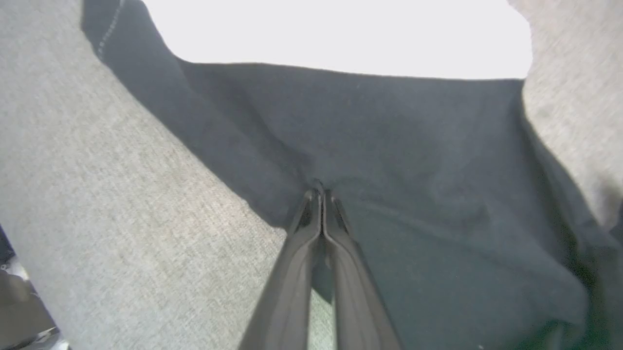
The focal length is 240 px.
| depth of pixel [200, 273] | 0.109 m |
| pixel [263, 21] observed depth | 0.123 m |
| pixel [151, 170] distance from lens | 0.118 m |
